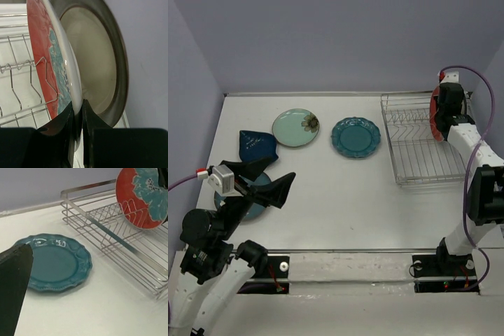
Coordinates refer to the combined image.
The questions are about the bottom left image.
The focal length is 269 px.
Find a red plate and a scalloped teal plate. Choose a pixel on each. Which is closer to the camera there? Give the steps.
Red plate: pixel (144, 194), depth ≈ 82.1 cm
Scalloped teal plate: pixel (52, 263), depth ≈ 65.4 cm
Depths: 65.4 < 82.1
Closer to the camera: scalloped teal plate
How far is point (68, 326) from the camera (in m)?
0.524
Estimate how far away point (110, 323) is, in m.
0.553
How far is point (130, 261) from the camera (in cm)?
73.9
